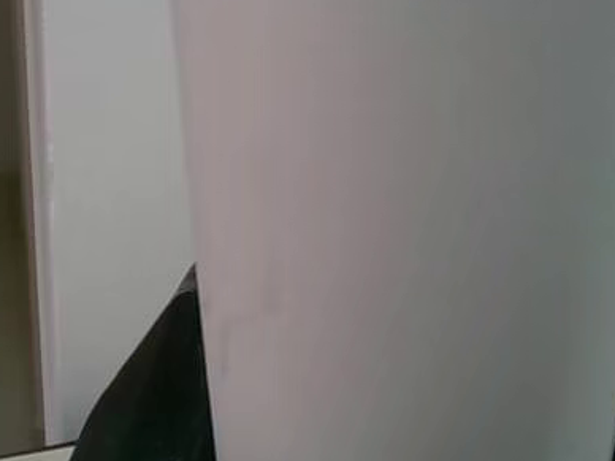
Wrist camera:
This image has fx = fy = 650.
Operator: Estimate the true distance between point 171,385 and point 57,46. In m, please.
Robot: about 0.433 m
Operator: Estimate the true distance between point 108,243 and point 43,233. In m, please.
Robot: about 0.046 m
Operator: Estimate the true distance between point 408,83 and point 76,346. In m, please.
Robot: about 0.485 m
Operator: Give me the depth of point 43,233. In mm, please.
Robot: about 459 mm
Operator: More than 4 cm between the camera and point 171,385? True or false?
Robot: true
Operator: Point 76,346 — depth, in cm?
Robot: about 49.1 cm
